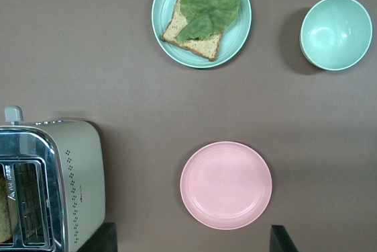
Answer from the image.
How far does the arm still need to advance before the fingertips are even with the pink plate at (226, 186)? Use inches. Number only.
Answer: 16
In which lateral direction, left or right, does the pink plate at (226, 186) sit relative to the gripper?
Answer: right
